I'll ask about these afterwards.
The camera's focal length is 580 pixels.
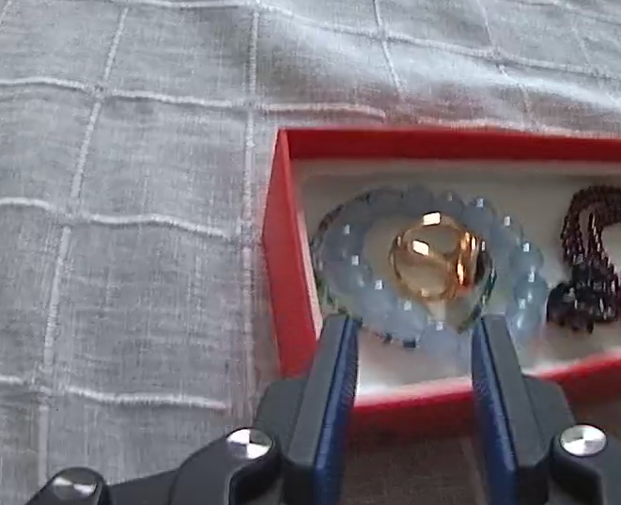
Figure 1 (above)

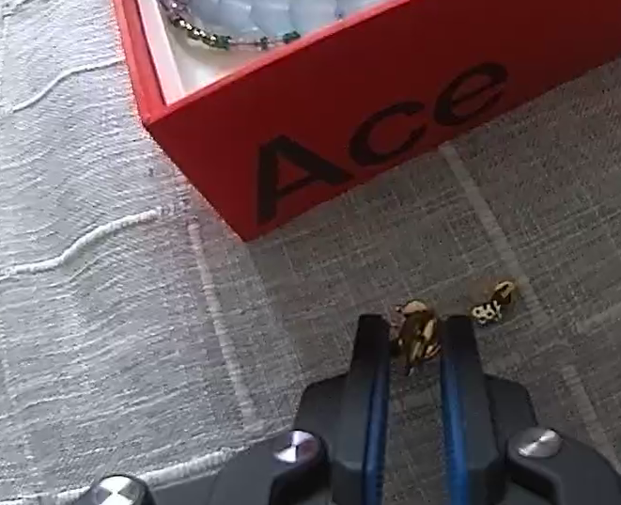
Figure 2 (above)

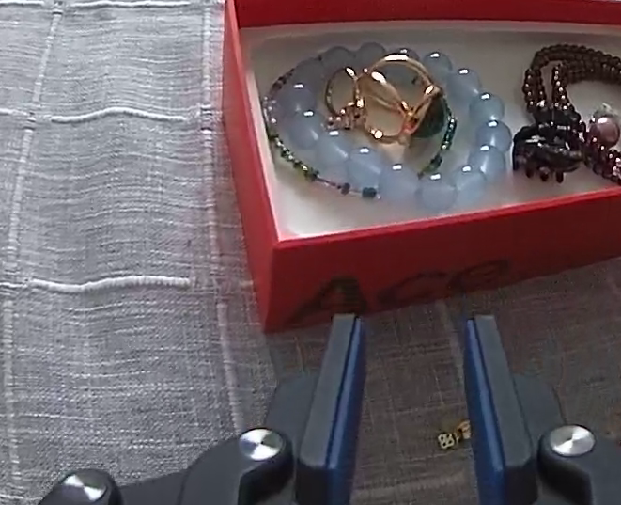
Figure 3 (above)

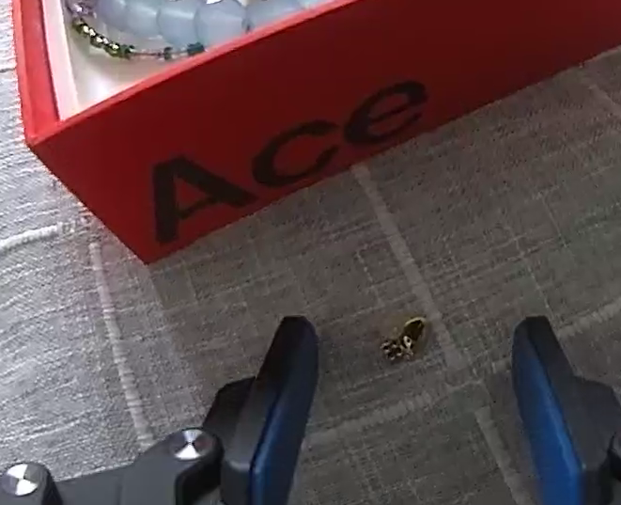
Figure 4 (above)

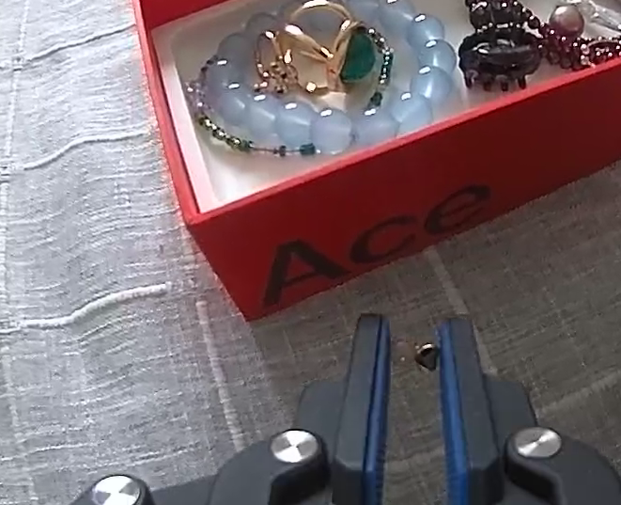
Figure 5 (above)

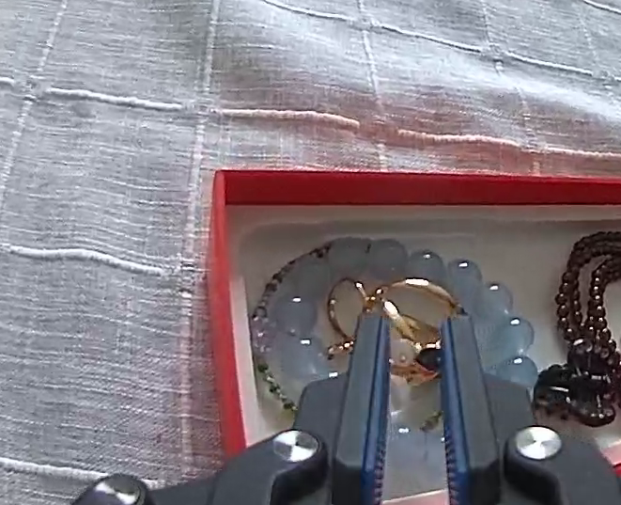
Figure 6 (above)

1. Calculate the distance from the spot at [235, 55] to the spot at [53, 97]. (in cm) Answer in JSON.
{"result_cm": 7.8}
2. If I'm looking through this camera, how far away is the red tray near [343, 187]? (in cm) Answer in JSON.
{"result_cm": 15.4}
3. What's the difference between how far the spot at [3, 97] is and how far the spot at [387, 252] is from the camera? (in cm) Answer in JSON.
{"result_cm": 4.4}
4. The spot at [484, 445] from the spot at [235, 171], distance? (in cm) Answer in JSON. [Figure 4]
{"result_cm": 8.0}
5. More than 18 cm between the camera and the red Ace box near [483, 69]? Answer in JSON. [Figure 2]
{"result": false}
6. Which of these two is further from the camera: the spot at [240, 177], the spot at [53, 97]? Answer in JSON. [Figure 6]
{"result": "spot at [53, 97]"}
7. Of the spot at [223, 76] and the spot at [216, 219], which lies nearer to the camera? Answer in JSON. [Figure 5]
{"result": "spot at [216, 219]"}
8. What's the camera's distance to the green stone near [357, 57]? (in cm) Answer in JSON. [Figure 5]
{"result_cm": 15.4}
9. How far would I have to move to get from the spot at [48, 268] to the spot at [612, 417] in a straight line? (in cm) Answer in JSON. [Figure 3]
{"result_cm": 19.5}
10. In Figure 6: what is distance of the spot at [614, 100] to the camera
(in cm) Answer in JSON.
{"result_cm": 27.8}
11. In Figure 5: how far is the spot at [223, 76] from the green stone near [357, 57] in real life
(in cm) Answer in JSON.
{"result_cm": 4.0}
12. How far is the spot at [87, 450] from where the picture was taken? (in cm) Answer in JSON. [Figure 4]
{"result_cm": 12.6}
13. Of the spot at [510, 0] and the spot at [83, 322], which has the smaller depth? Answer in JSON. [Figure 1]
{"result": "spot at [83, 322]"}
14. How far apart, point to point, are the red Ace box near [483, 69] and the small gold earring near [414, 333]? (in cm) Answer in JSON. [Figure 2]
{"result_cm": 6.4}
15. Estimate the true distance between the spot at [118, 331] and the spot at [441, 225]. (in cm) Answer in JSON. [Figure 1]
{"result_cm": 11.5}
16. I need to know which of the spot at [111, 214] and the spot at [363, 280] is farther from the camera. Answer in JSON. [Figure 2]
{"result": "spot at [111, 214]"}
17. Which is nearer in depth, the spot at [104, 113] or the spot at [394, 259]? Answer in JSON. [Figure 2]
{"result": "spot at [394, 259]"}
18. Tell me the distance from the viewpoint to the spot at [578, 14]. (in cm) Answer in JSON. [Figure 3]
{"result_cm": 20.2}
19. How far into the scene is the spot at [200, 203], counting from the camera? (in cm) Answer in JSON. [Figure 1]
{"result_cm": 22.7}
